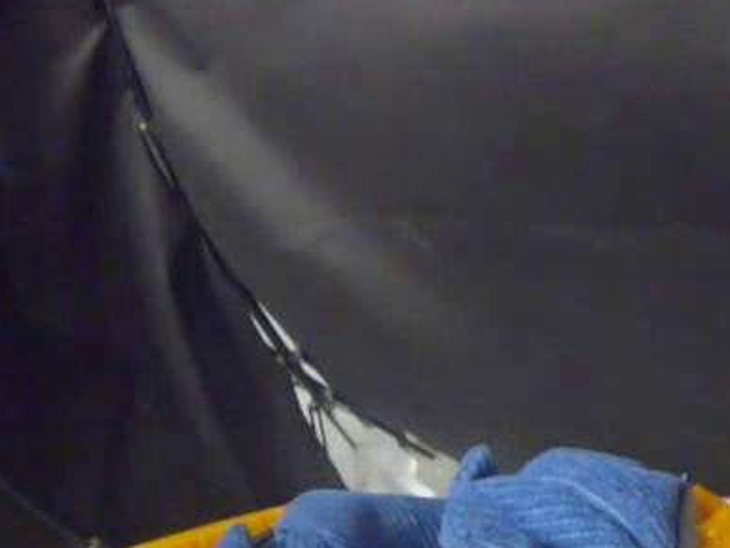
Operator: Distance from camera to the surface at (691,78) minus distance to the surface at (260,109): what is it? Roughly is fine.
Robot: -27 cm
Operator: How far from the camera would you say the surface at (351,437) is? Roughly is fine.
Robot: 129 cm
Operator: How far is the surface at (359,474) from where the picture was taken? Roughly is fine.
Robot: 122 cm
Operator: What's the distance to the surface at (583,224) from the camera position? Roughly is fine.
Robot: 49 cm
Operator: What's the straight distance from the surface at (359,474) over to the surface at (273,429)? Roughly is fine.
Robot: 33 cm
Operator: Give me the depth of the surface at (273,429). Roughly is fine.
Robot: 97 cm
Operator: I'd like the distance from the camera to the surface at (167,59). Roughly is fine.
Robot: 67 cm
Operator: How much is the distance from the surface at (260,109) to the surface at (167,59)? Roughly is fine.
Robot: 17 cm
